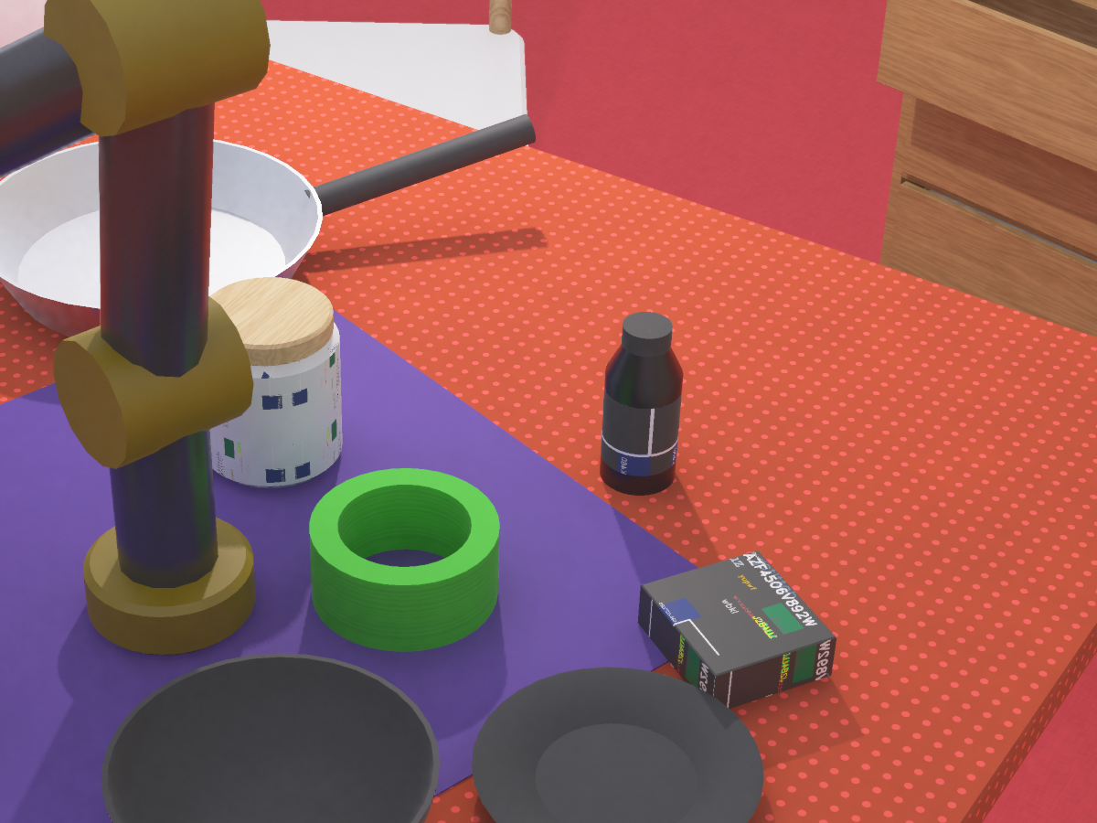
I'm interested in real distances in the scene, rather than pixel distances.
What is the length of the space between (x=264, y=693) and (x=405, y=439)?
0.288 metres

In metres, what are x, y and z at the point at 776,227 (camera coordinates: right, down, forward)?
(0.342, -0.277, 3.317)

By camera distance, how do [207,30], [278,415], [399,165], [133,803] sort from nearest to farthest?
[207,30] → [133,803] → [278,415] → [399,165]

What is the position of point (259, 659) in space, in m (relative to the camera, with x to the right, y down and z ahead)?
(-0.150, 0.129, 1.146)

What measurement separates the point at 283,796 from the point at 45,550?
0.257m

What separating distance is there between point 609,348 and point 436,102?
3.845 ft

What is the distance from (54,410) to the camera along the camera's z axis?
1.416 metres

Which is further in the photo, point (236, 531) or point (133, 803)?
point (236, 531)

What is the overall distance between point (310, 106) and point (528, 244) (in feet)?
0.893

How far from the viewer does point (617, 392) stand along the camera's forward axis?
4.358ft

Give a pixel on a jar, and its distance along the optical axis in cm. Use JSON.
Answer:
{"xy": [284, 387], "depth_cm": 130.9}

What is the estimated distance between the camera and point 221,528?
1266mm

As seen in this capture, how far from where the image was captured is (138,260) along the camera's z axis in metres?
1.088

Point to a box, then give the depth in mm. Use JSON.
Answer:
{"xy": [736, 630], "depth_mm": 1216}

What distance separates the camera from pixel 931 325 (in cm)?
153.7

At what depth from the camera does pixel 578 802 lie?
44.85 inches

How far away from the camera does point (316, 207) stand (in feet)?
5.089

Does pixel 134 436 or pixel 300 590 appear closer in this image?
pixel 134 436

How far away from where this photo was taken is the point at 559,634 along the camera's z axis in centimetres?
125.3
